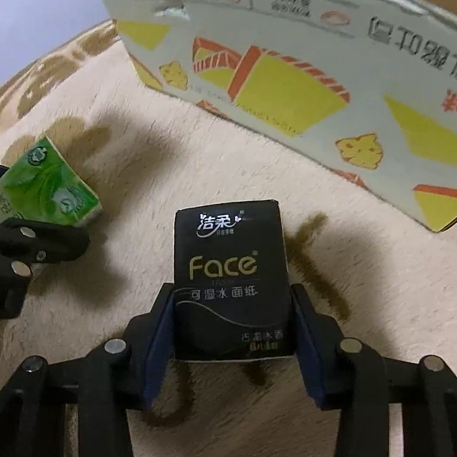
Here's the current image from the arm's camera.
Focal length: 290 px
If the image were displayed upside down on a monitor, which of the green tissue pack near <40, 188> or the black tissue pack near <232, 292> would a viewer see further down the screen?
Answer: the green tissue pack
As a diptych made by cutting this image in two, which panel shows the part of the cardboard box near <422, 85>, right or left?
Answer: right
Cropping in from just one edge, from which edge, bottom or top, would the green tissue pack near <40, 188> survive longer than the black tissue pack near <232, 292>?
Answer: bottom
If the arm is centered on the green tissue pack near <40, 188> and needs to be centered on the black tissue pack near <232, 292>, does it move left or right in the camera view?
Answer: right
If the black tissue pack near <232, 292> and the green tissue pack near <40, 188> were packed in a box in reverse order from how the photo shows them, which side would the black tissue pack near <232, 292> be on, right or left?
Answer: left
